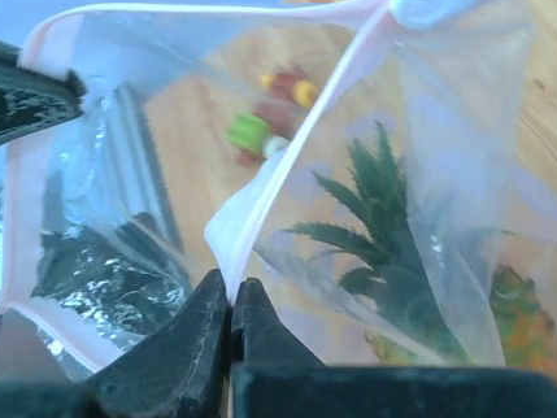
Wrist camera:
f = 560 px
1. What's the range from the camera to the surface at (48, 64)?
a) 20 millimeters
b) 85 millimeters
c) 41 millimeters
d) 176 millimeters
d) 176 millimeters
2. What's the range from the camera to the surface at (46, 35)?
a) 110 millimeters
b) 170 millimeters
b) 170 millimeters
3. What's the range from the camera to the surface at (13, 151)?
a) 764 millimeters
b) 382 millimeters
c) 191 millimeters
c) 191 millimeters
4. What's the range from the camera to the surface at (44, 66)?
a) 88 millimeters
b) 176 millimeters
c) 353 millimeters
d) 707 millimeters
b) 176 millimeters
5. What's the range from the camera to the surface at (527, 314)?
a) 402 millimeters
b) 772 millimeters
a) 402 millimeters
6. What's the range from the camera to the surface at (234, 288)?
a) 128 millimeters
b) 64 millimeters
a) 128 millimeters
